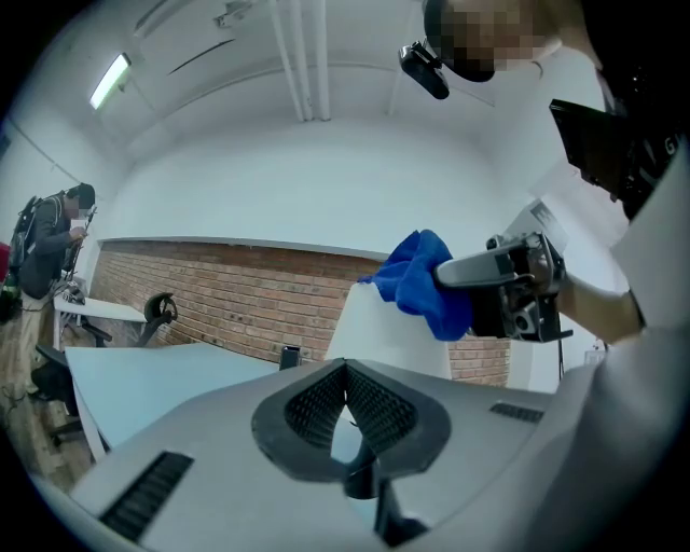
Estimate depth: the cloth seen at (x=424, y=281).
[1] 0.142 metres
[2] 0.284 metres
[3] 0.035 metres
[4] 0.071 metres
Answer: 1
Nearer to camera: the point at (x=249, y=335), or the point at (x=286, y=352)?
[1] the point at (x=249, y=335)
[2] the point at (x=286, y=352)
Answer: 2
For my depth test, please say which of the point at (x=259, y=302) and the point at (x=370, y=145) is the farther object.
[1] the point at (x=259, y=302)
[2] the point at (x=370, y=145)
Answer: 2
depth of the point at (x=299, y=148)
[1] 0.576 metres
[2] 1.079 metres
[3] 0.164 metres
[4] 0.308 metres
Answer: 2
Is the point at (x=306, y=349) in excess of 0.5 metres from the lens?
[1] Yes
[2] No
Answer: 1
